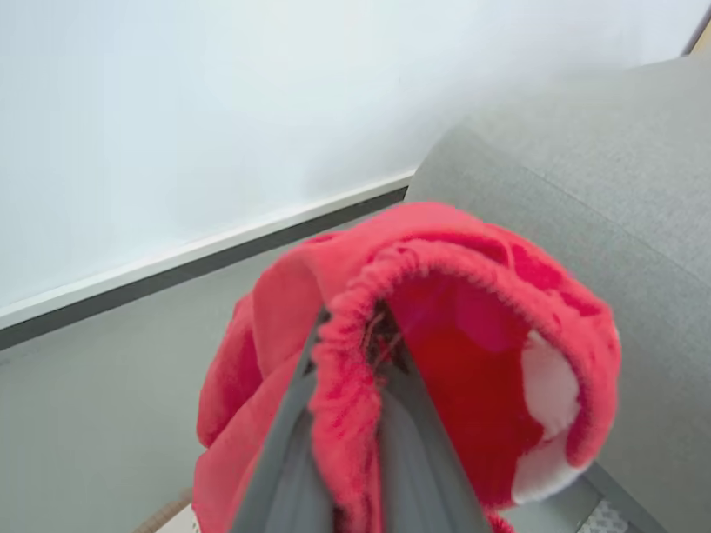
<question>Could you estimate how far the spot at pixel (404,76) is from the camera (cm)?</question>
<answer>approx. 70.7 centimetres</answer>
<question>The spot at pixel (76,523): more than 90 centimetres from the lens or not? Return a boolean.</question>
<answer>false</answer>
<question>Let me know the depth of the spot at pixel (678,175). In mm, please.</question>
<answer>approx. 419 millimetres</answer>
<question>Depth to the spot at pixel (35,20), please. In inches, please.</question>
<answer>approx. 14.8 inches</answer>
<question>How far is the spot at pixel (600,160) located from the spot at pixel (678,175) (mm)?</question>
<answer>approx. 73 millimetres</answer>
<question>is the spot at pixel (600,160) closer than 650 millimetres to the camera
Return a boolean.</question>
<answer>true</answer>
